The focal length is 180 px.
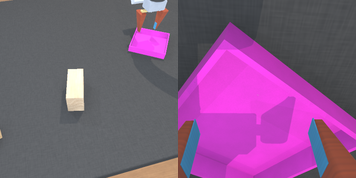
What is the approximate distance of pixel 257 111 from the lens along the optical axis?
14.5cm

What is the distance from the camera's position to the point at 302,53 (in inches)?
4.54

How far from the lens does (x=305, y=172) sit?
0.724 feet

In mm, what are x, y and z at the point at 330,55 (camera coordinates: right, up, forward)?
(40, 21, 117)

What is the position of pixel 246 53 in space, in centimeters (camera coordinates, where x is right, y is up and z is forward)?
(-1.0, 1.8, 9.1)

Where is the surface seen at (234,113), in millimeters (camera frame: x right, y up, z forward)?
(-26, -20, 145)

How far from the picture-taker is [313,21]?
0.337 ft

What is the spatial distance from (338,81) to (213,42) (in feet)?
0.291

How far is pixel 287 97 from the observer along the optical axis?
13.5 cm

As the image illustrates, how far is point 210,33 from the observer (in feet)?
0.343

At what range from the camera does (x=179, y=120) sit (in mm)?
149

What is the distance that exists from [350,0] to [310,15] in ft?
0.066

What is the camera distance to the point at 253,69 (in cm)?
11.8

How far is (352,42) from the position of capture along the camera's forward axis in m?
0.112
